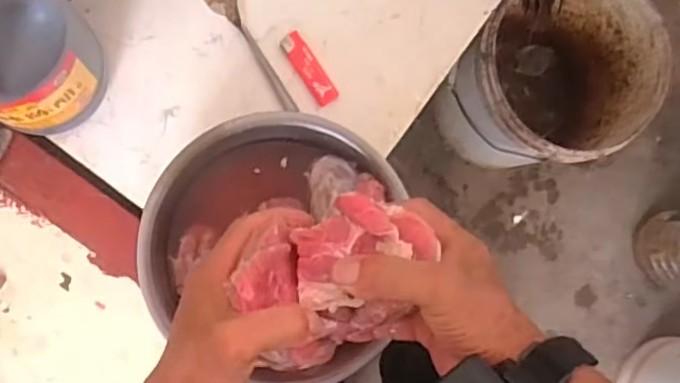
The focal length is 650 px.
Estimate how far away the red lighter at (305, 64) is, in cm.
65.1
